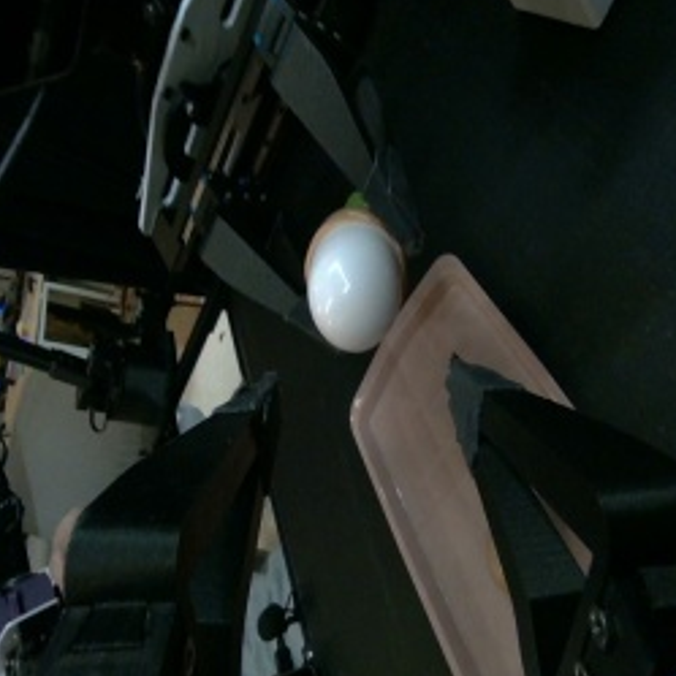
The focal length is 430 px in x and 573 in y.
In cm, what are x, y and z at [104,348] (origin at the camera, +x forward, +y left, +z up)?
(69.4, 37.9, -1.3)

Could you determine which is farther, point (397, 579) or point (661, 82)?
point (397, 579)

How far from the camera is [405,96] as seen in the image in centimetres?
44.3

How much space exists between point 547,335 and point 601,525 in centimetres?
24.5

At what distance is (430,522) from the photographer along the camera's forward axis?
13.36 inches

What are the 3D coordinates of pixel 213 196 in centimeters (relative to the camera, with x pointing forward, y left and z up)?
(20.8, 6.1, 5.2)

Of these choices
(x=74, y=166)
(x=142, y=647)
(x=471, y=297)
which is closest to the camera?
(x=142, y=647)

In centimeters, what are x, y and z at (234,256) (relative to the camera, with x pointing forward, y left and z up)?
(20.3, 4.9, 2.9)

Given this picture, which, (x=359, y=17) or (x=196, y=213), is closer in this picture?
(x=196, y=213)

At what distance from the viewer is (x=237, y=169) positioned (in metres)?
0.225

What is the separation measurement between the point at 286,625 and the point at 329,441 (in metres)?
0.157

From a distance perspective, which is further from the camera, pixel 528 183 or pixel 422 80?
pixel 422 80

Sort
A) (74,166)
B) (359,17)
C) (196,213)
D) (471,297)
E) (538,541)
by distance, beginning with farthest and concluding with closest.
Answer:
(74,166) → (359,17) → (471,297) → (196,213) → (538,541)

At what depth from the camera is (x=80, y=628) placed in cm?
6.9

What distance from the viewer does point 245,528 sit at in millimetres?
113

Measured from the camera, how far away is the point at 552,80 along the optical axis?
1.037ft

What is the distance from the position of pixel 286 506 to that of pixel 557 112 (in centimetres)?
39.8

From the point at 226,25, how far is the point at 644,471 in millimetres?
200

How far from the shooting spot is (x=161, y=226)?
0.230m

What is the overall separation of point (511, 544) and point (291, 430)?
419 millimetres

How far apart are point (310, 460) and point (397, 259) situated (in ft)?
1.099

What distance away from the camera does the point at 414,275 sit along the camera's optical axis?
0.397 metres

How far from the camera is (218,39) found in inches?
7.58
